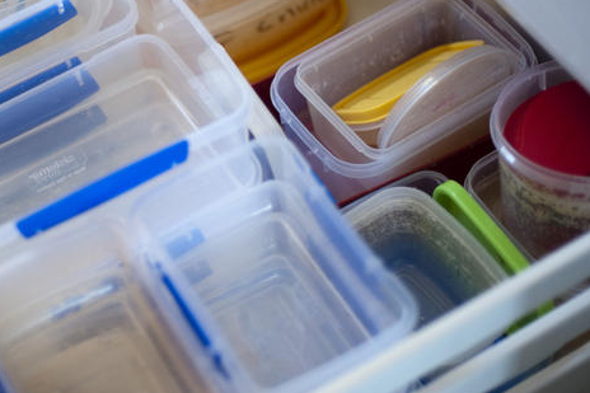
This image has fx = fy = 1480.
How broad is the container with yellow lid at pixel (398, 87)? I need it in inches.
4.1
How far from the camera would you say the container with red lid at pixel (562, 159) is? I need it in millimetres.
873
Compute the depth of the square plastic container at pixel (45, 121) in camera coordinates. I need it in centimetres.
93.5
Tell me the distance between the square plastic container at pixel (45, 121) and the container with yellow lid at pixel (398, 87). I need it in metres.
0.238
